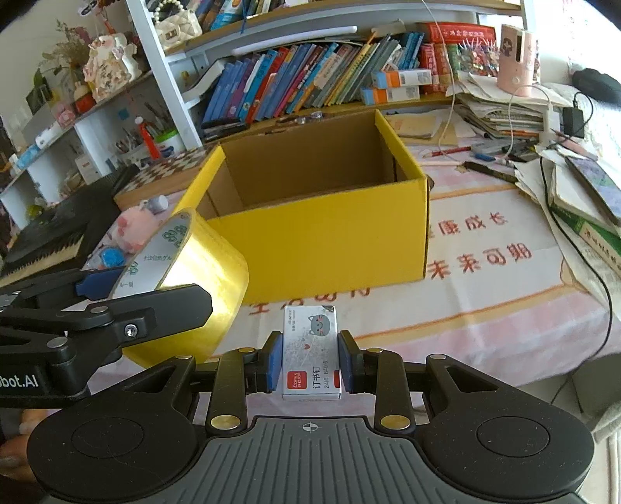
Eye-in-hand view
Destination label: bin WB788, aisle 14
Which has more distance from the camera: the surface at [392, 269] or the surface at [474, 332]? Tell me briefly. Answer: Looks like the surface at [392, 269].
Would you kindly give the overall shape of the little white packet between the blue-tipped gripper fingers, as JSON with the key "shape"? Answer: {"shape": "rectangular"}
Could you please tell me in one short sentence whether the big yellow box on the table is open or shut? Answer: The big yellow box is open.
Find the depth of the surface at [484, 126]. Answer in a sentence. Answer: It's roughly 49.1cm from the lens.
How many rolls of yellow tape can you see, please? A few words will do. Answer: One roll
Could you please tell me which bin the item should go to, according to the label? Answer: Bin WB788
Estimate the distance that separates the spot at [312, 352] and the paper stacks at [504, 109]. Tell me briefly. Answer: Around 60.3cm.
